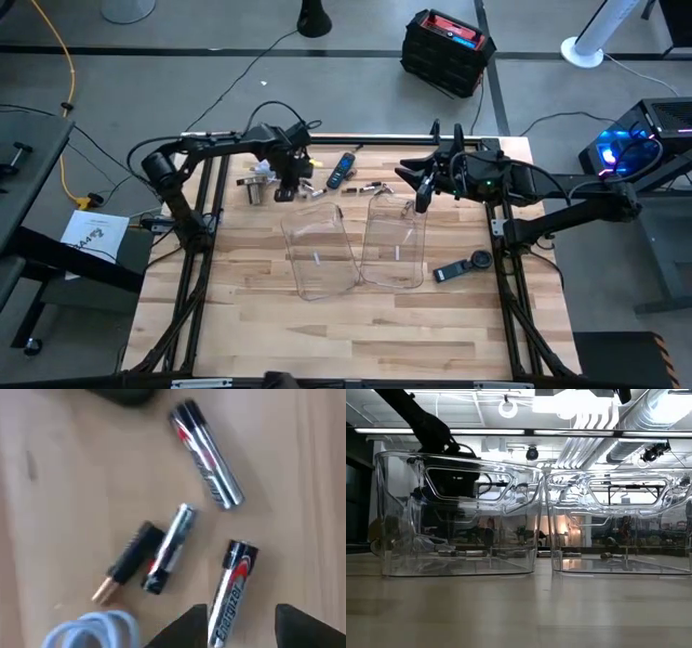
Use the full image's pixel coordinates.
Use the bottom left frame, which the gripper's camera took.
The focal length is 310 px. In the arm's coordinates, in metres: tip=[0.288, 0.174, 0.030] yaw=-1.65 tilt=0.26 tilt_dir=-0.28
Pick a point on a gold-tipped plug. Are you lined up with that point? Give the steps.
Gold-tipped plug: pixel (124, 562)
Where the gripper would land: (235, 598)
Offset right in the image: about -0.051 m
Offset up in the image: about 0.018 m
Image right, in the arm's axes = (cos(yaw), sin(yaw)) = (cos(-1.65), sin(-1.65)) = (-0.079, -0.997)
Image up, in the arm's axes = (-sin(yaw), cos(yaw)) = (0.997, -0.079)
Move = offset right * image right + offset up * image up = -0.051 * (-0.079, -0.997) + 0.018 * (0.997, -0.079) = (0.022, 0.049) m
Goal = tip + move = (0.288, 0.174) + (0.022, 0.049) = (0.310, 0.223) m
Distance to move = sqrt(0.022^2 + 0.049^2) = 0.054 m
Lined up (within 0.02 m)? 0.054 >= 0.02, so no
